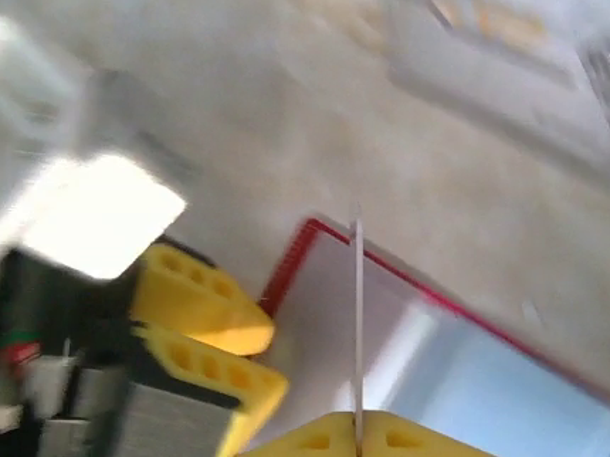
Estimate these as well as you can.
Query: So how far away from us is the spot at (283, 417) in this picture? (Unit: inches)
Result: 8.9 inches.
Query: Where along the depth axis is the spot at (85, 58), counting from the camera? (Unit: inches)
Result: 12.3 inches.
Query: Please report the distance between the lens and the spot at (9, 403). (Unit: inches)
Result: 5.8 inches.
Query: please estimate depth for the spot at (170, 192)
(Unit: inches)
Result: 5.7 inches.
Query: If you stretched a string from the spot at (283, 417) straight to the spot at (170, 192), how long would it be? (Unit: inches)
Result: 4.8 inches.
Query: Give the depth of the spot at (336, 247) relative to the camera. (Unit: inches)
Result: 9.1 inches.
